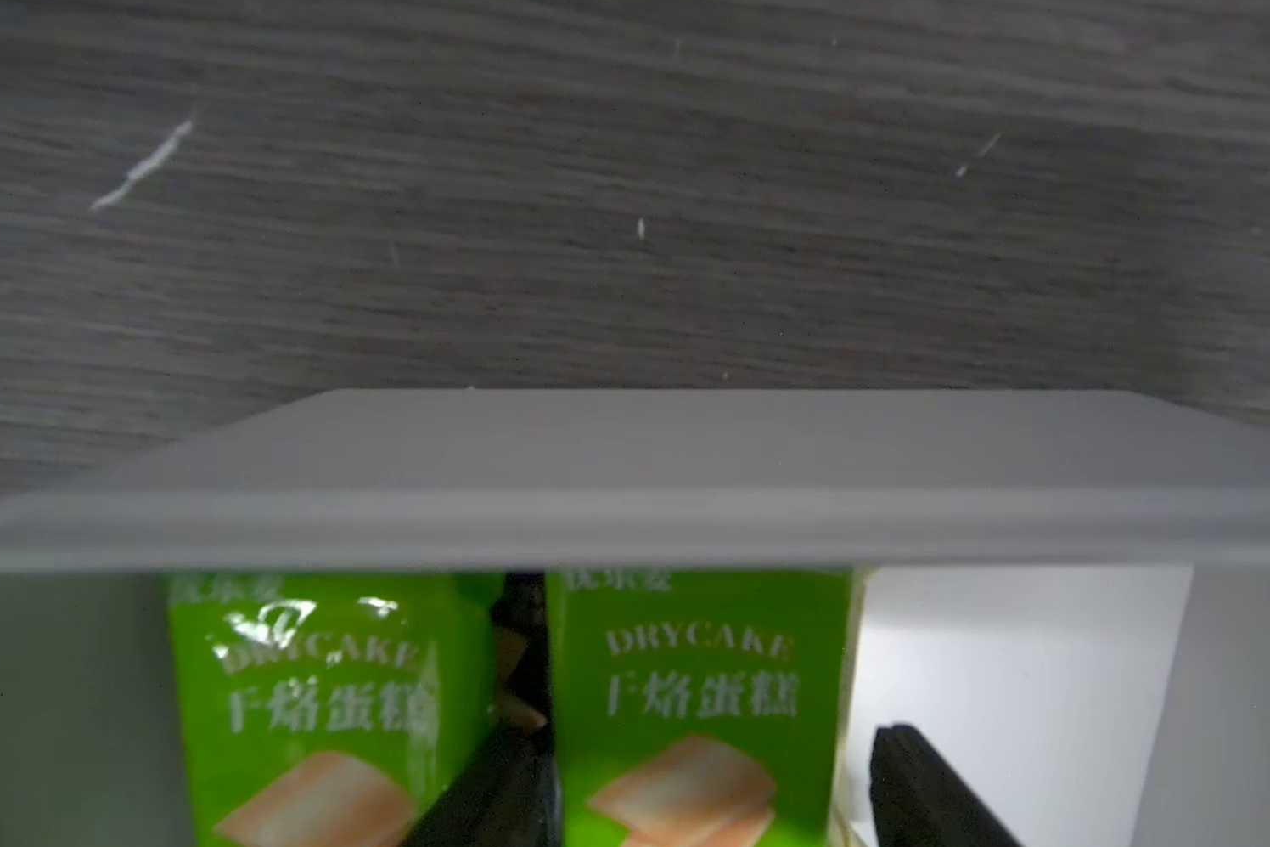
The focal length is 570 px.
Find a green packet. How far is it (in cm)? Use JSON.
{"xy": [331, 672], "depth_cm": 7.7}
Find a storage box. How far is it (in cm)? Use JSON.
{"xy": [1174, 633], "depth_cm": 11.6}
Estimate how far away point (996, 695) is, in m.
0.118
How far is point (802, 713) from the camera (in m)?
0.080
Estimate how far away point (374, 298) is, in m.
0.099
